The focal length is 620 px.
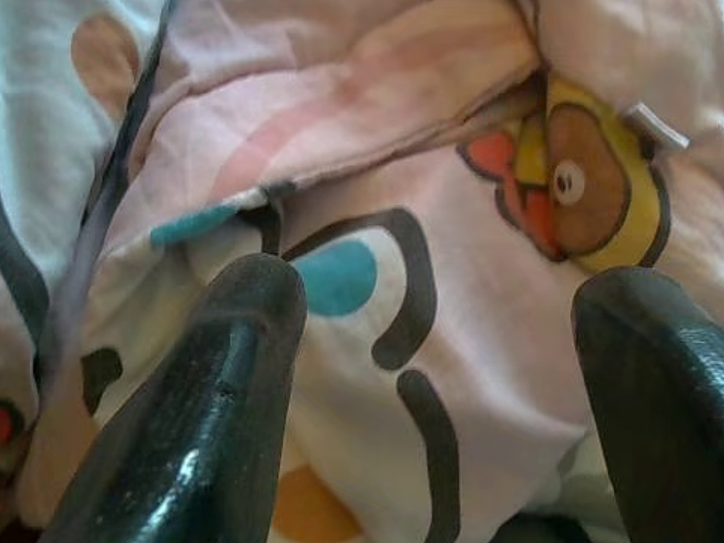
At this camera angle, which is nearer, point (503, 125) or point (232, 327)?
point (232, 327)

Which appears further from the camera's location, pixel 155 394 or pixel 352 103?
pixel 352 103

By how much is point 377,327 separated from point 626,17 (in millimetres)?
123

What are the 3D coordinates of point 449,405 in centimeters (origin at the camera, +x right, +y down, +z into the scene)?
(2.6, 4.0, 18.0)

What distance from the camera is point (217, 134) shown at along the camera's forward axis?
0.193 metres

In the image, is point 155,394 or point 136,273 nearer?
point 155,394

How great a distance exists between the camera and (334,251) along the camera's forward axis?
182 mm

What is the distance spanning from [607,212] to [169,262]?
0.137 m

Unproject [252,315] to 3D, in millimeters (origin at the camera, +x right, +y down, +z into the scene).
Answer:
(-14, 6, 78)

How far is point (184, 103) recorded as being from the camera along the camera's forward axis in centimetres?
20.1

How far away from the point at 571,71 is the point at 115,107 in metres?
0.148

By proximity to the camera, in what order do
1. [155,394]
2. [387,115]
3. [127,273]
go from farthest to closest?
[387,115] > [127,273] > [155,394]

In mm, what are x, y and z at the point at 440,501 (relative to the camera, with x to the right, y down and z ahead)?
(24, 71, 187)

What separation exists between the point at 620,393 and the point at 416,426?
10.4cm

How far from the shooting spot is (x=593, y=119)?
189 millimetres

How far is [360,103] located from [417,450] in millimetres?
114

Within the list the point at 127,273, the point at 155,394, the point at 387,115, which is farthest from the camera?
the point at 387,115

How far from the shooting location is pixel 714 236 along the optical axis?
0.194 m

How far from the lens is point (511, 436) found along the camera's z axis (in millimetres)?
187

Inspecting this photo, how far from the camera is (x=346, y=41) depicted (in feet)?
0.720

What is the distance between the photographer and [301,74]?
8.33 inches

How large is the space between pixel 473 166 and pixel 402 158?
23 mm

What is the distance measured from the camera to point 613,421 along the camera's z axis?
0.087m
